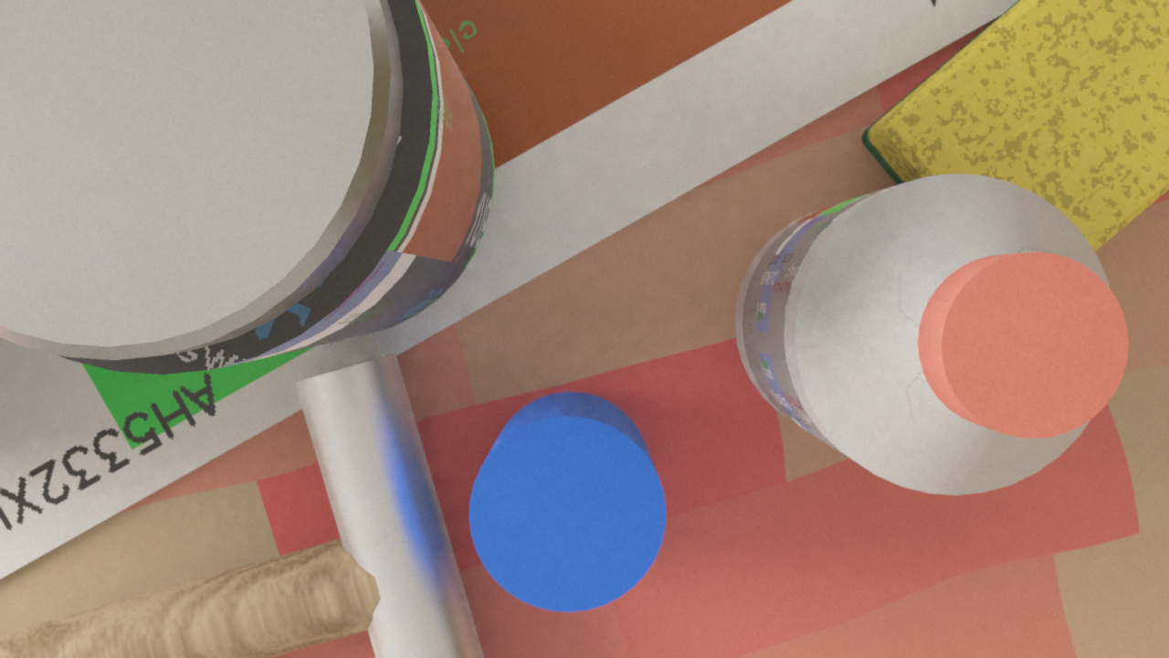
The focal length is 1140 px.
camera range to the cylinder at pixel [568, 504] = 252 millimeters
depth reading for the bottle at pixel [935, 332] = 186 millimeters
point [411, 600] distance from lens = 284 millimeters
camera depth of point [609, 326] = 310 millimeters
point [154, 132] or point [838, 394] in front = Point [154, 132]
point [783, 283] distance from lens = 244 millimeters
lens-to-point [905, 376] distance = 202 millimeters
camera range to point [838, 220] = 227 millimeters
